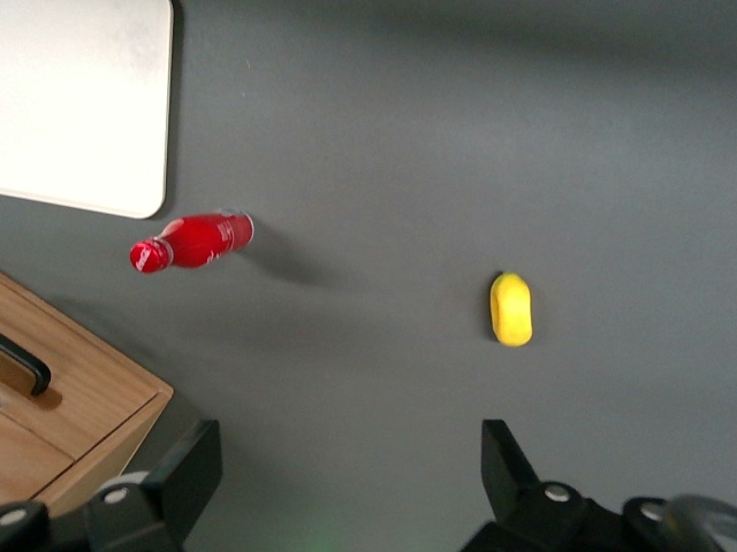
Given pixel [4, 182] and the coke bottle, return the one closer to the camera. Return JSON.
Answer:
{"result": "coke bottle"}
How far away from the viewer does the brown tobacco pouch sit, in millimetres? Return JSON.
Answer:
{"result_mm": null}
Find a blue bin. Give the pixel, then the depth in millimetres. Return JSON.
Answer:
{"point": null, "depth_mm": null}
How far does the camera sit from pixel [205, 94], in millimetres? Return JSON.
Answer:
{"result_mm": 505}
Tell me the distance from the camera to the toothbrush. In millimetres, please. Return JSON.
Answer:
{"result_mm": null}
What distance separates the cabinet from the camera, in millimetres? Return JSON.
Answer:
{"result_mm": 491}
